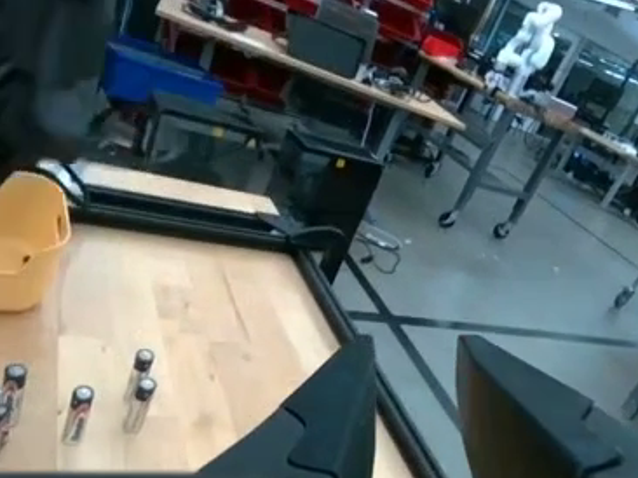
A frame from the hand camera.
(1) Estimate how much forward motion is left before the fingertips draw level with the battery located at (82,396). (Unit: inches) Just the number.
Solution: 9.2
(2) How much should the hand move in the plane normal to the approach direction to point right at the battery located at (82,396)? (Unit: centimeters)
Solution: 20.3 left, then 17.1 down
